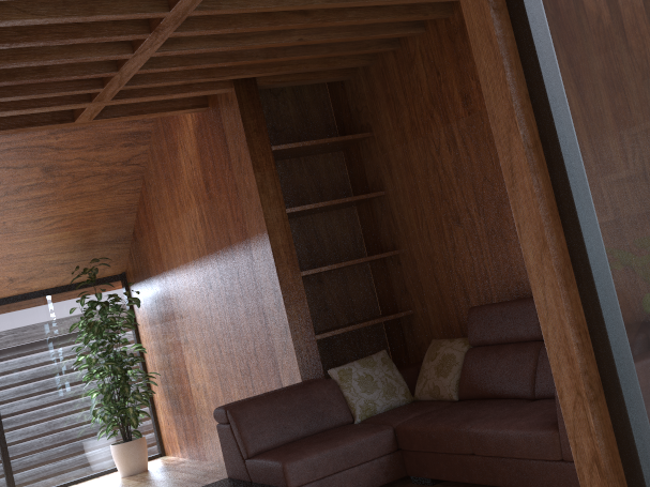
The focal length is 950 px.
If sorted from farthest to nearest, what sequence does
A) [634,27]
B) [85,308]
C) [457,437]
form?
[85,308]
[457,437]
[634,27]

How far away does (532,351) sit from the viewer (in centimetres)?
444

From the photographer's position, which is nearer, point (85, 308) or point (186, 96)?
point (186, 96)

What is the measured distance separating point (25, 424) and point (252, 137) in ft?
11.5

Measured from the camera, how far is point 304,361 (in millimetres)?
5497

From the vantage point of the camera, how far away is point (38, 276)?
772 centimetres

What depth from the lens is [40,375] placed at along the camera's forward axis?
779 centimetres

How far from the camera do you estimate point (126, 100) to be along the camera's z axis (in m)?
5.31

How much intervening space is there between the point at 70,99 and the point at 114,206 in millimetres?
2342

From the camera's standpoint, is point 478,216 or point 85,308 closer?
point 478,216

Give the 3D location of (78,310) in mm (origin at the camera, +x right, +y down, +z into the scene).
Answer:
(-1994, 544, 7995)

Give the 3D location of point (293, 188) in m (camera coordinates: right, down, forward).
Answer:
(-0.19, -0.35, 6.10)

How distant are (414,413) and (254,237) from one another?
4.97ft

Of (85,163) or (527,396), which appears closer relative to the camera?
(527,396)

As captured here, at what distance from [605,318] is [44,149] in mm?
5236

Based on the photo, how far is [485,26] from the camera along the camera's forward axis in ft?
7.25

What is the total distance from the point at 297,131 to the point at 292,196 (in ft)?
1.43

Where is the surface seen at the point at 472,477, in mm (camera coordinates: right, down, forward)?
(654, 1036, 4200)

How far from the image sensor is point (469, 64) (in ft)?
16.2

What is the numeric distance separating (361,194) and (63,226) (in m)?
2.50

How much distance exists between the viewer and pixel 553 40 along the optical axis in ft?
7.00

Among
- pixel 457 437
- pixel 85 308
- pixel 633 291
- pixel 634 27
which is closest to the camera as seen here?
pixel 634 27

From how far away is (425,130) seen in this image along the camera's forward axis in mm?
5399
